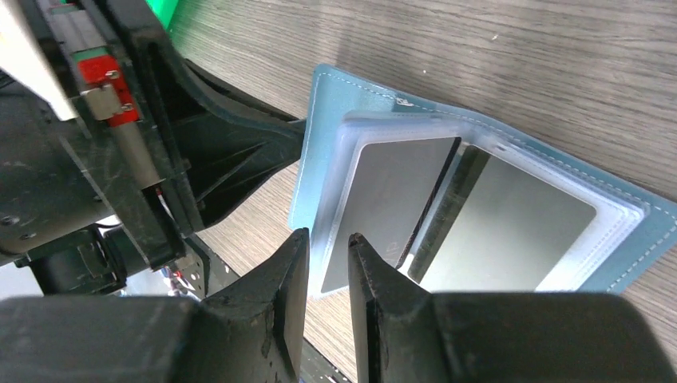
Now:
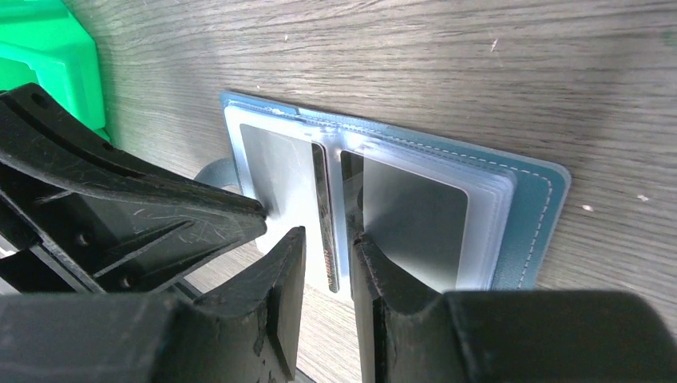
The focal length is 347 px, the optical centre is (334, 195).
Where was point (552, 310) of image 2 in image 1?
on the gripper
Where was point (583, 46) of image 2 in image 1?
out of view
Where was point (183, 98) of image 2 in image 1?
[302, 52]
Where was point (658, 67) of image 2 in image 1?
out of view
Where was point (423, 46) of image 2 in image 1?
[667, 96]
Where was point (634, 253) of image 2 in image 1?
out of view
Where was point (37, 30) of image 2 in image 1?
out of view
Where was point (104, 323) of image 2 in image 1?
on the gripper
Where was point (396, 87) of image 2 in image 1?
[609, 121]
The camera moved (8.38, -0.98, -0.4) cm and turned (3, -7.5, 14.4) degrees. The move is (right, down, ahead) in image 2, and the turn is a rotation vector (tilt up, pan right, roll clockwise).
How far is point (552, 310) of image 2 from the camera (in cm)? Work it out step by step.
Same point in image 1: it moves with the camera, so can't triangulate
Estimated depth ≈ 3.3 cm
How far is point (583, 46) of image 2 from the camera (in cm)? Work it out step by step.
Same point in image 1: out of view, so can't triangulate
Estimated depth ≈ 7.8 cm
